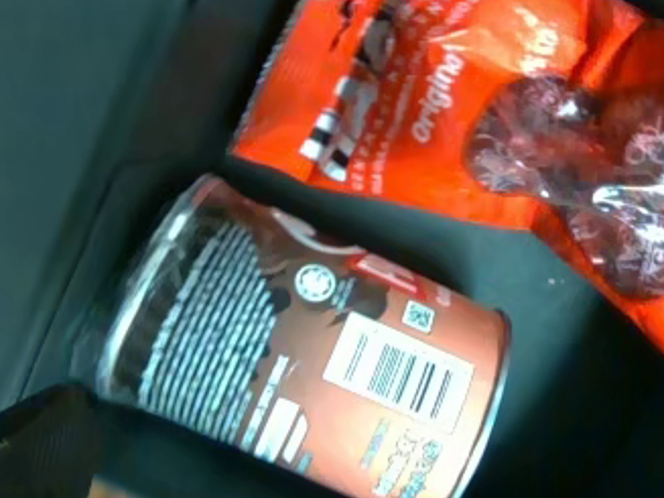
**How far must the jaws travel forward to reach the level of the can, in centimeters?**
6.5 cm

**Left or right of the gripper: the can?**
left

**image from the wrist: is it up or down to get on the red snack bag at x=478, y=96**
up

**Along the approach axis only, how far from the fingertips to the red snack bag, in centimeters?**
10.8 cm

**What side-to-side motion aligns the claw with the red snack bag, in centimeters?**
right by 2.6 cm

